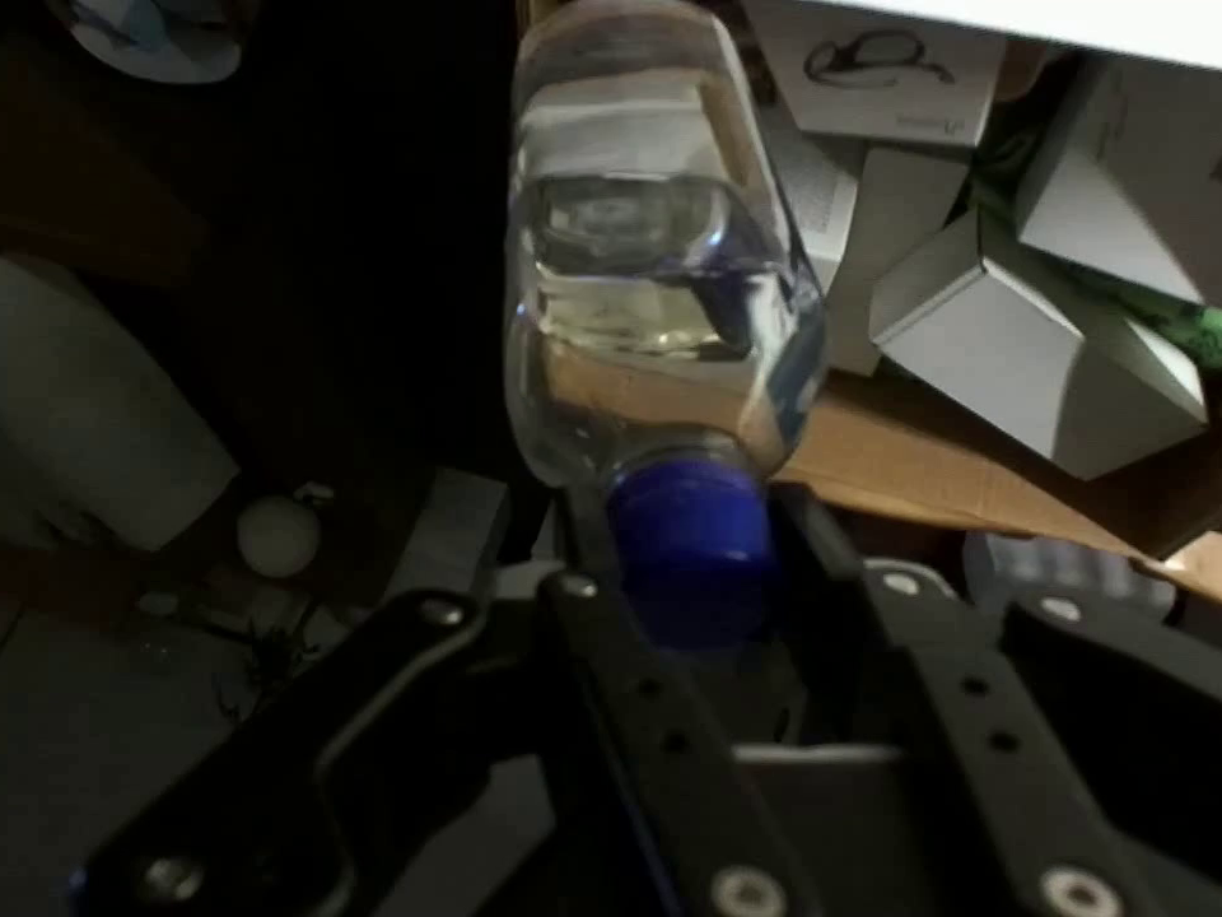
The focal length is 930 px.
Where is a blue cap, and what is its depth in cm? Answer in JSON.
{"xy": [689, 524], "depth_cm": 15.5}
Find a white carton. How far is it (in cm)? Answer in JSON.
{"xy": [1034, 354], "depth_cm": 50.4}
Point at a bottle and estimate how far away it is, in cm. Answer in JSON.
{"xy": [666, 333], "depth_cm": 18.5}
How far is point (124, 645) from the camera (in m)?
3.698
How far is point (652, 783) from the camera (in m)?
0.084
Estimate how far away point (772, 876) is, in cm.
7.1
